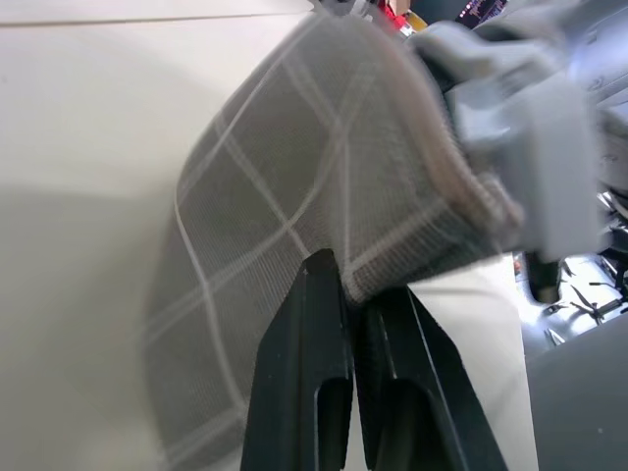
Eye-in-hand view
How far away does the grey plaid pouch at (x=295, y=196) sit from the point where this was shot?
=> 0.111 meters
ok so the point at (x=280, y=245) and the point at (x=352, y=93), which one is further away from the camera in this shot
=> the point at (x=280, y=245)
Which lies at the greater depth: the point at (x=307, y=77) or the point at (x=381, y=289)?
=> the point at (x=307, y=77)
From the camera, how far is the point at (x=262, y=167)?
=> 0.121 meters
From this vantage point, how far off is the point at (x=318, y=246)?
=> 0.100 meters
